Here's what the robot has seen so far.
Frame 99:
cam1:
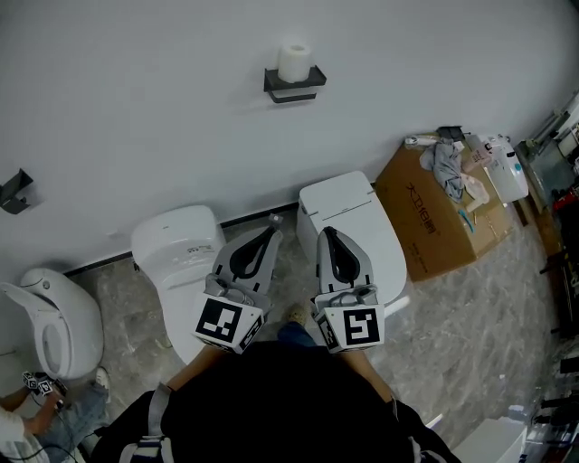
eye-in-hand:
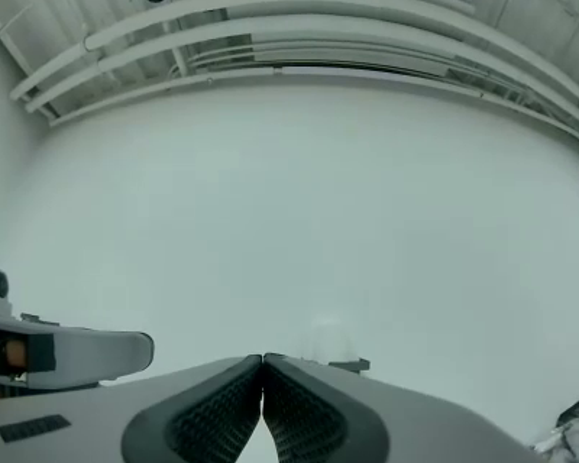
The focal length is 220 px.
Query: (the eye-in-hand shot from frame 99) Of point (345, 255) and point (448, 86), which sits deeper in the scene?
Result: point (448, 86)
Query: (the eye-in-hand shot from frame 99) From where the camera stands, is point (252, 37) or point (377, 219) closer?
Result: point (377, 219)
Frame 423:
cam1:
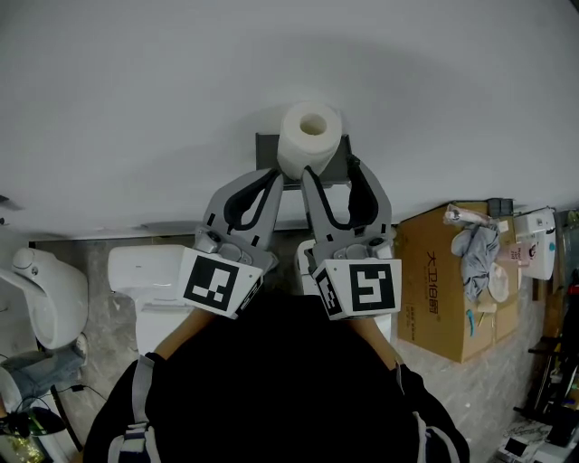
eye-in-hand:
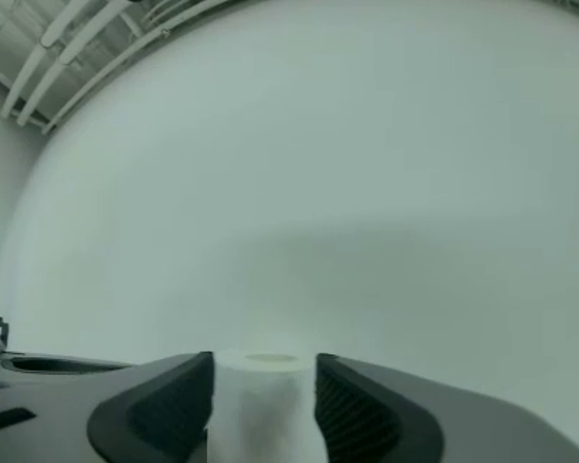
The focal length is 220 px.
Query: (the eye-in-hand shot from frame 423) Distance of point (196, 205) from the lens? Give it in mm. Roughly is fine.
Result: about 281 mm
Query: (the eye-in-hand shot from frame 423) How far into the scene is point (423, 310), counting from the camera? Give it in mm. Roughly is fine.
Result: about 174 mm
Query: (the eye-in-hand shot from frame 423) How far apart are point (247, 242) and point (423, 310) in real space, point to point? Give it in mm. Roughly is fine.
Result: about 188 mm
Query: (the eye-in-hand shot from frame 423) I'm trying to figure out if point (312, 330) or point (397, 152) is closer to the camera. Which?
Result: point (312, 330)
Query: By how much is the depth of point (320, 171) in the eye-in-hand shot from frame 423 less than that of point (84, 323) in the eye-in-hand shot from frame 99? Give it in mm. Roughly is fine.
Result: 311 mm
